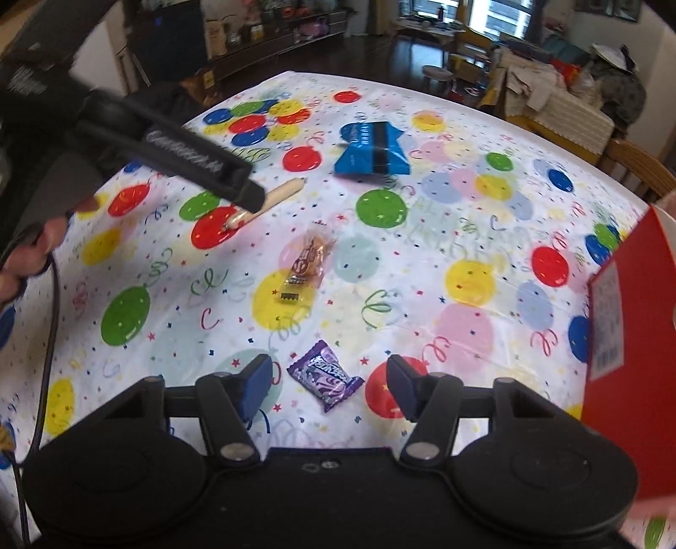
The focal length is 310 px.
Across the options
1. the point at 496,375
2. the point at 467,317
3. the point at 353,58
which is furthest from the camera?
the point at 353,58

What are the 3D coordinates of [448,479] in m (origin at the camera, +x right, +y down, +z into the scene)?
(0.022, 0.036, 0.048)

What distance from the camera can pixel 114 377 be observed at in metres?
0.178

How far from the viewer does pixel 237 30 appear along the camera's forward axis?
203.8 cm

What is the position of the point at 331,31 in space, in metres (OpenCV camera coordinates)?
(-0.013, -3.097, 2.888)

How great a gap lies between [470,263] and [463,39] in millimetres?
4424

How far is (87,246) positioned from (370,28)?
189.48 inches

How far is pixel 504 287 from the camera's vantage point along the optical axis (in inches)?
8.82

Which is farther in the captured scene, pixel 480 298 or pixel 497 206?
pixel 497 206

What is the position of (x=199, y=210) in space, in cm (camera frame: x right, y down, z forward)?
(-12.1, -7.0, 26.5)

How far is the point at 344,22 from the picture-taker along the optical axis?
3007 mm

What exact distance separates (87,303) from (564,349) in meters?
0.391

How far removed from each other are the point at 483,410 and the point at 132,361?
21.2 centimetres

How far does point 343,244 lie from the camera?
0.798 feet

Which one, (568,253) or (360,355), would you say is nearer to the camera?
(360,355)

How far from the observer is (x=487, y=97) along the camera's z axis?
4.865 ft

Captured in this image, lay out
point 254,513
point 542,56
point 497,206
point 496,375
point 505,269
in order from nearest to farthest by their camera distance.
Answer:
1. point 254,513
2. point 496,375
3. point 505,269
4. point 497,206
5. point 542,56

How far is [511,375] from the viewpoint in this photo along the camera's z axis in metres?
0.184

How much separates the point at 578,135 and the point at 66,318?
2129 mm

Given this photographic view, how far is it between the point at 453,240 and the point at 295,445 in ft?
0.653

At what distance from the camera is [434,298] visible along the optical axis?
0.217m

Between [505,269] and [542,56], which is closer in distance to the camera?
[505,269]

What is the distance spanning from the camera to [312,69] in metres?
2.352
